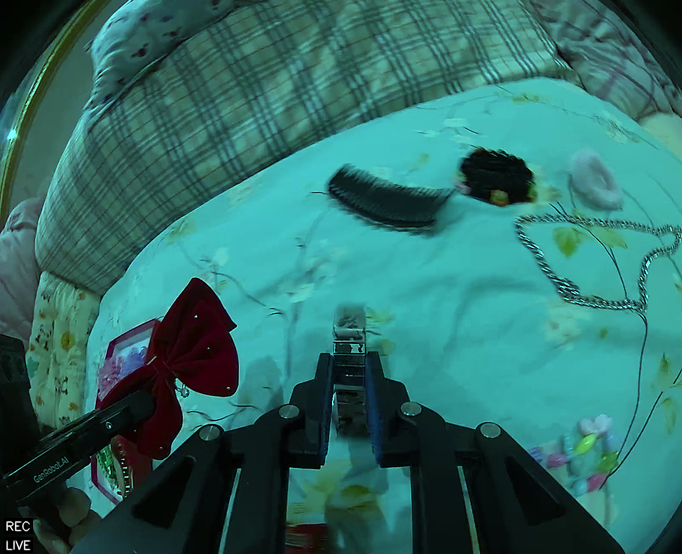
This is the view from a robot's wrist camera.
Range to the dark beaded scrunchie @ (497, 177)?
16.8 cm.

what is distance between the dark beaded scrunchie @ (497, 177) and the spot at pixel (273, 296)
23.1 cm.

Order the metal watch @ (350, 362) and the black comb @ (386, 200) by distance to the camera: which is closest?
The metal watch.

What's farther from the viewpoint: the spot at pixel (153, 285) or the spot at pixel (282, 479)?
The spot at pixel (153, 285).

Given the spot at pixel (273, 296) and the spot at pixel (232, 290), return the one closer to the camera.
The spot at pixel (273, 296).

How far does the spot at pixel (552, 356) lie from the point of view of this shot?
10.8 cm.

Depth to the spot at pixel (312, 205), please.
27.8 cm.

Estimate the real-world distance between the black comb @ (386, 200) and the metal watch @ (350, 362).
15.8 cm.

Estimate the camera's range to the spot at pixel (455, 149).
21.9 cm.

